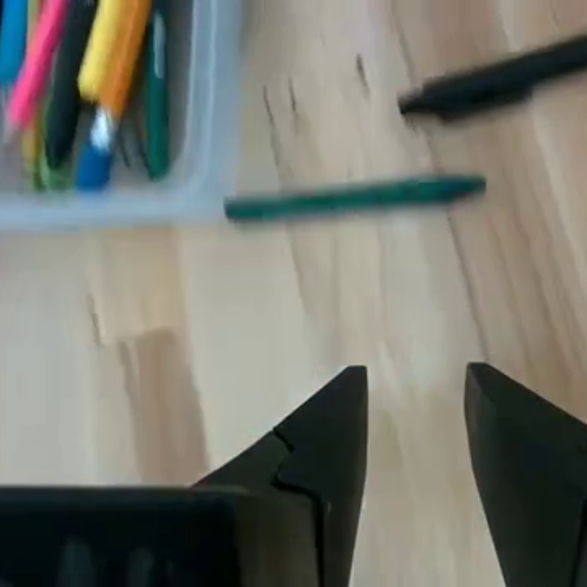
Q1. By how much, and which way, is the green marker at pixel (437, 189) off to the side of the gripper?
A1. 0.4 inches right.

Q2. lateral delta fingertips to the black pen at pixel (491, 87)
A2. 1.1 inches right.

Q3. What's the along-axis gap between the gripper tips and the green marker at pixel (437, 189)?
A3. About 3.1 inches.

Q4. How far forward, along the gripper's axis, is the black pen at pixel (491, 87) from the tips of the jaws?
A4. About 3.3 inches.

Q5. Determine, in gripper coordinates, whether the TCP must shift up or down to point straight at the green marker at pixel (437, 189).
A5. Up.

